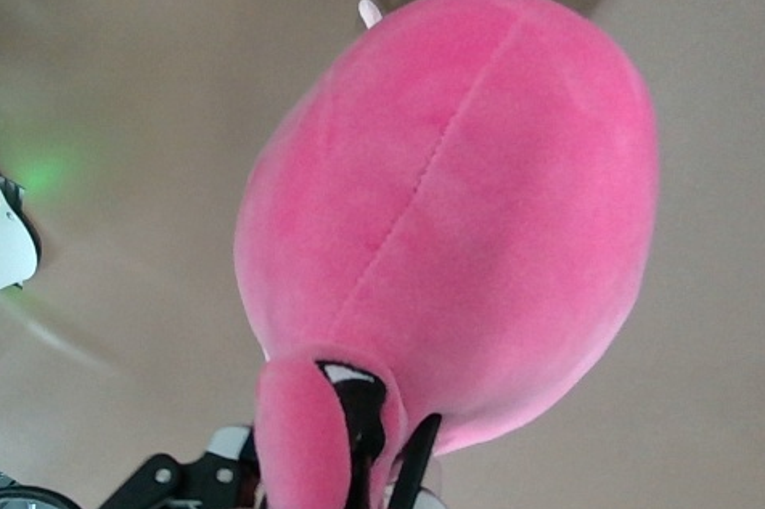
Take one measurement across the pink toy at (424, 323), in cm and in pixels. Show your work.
Physical span ≈ 12.2 cm
Edges: (255, 166), (529, 420)
Span in pixels = √((529 − 255)² + (420 − 166)²) = 374 px
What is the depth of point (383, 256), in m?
0.169
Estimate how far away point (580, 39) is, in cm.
20.8
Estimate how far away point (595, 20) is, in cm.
42.9
